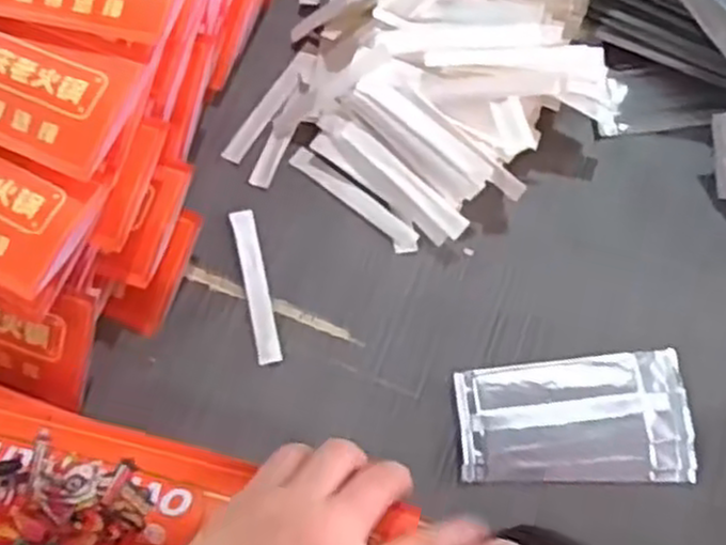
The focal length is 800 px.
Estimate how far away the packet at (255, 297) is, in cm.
46.3
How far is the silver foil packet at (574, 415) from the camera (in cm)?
43.2
